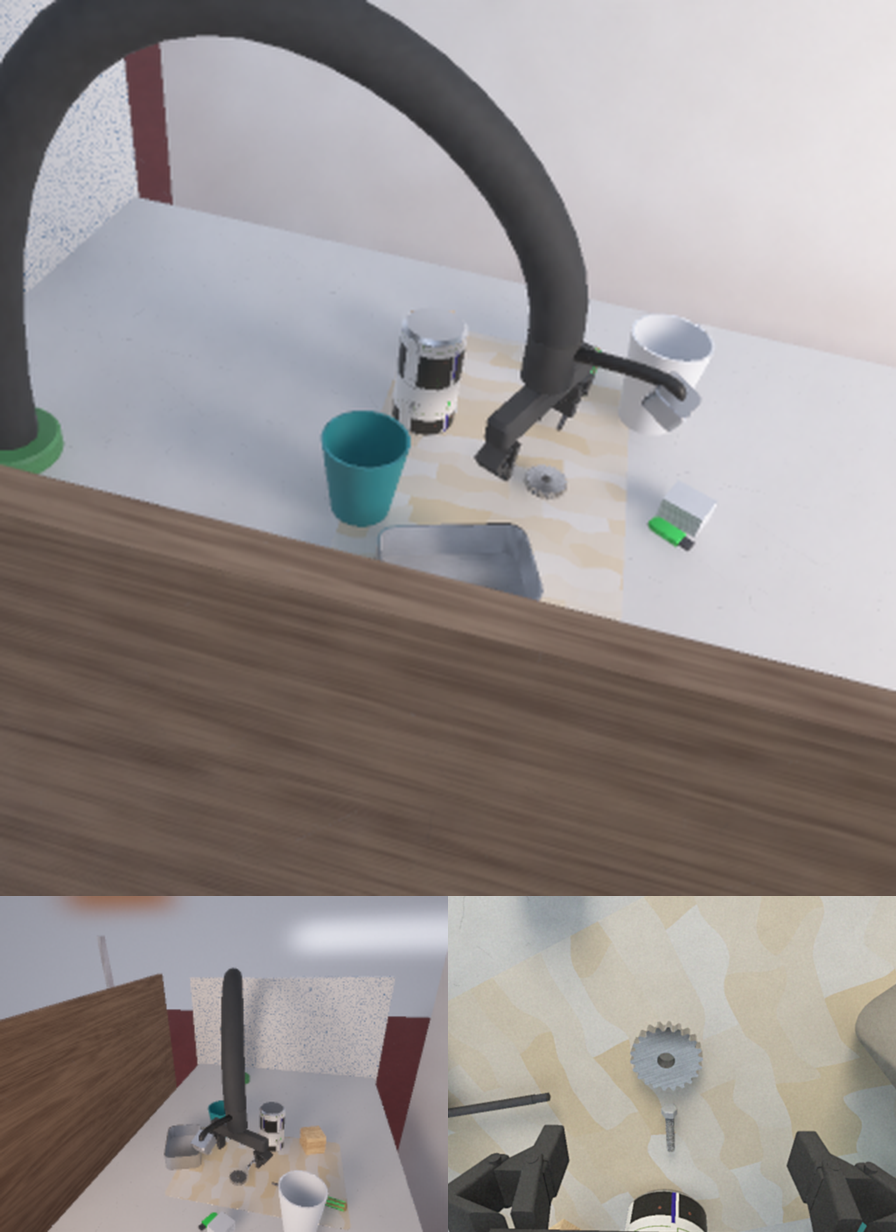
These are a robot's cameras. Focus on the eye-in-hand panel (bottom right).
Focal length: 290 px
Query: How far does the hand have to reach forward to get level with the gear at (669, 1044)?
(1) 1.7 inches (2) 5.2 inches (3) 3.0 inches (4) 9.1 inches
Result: 1
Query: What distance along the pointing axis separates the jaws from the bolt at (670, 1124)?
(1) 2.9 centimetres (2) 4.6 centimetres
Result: 2
